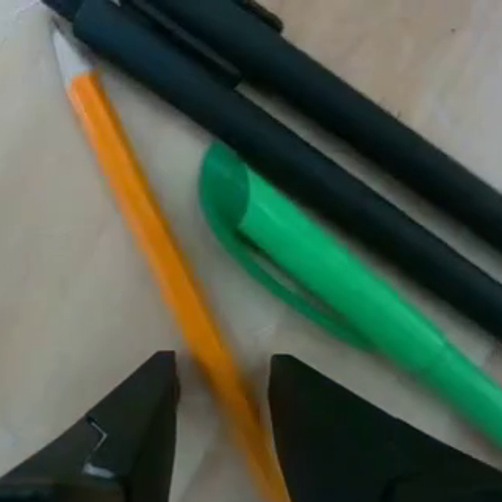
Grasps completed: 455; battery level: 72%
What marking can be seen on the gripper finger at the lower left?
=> It has a small, light, angular line or glint on its dark surface.
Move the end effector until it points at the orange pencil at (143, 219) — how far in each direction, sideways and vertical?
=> Left: 17mm, up: 34mm.
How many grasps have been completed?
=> 455 grasps
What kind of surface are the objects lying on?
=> They are lying on a pale beige surface with faint, uneven markings.
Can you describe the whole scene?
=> An orange pencil, a green pen and two long black pen-like objects lie diagonally on a pale surface. The two dark fingers of a gripper reach in from the bottom edge, with the lower part of the pencil between them.
